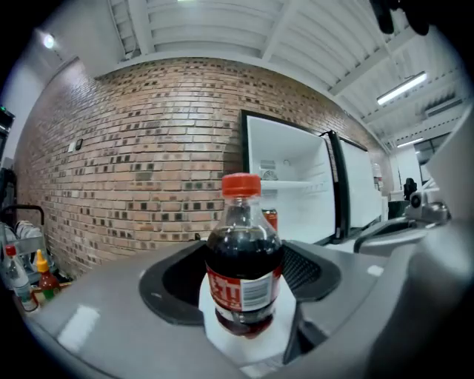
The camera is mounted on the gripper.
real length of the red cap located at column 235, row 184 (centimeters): 3.2
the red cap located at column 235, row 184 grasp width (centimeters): 1.8
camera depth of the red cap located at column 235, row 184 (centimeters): 8.9
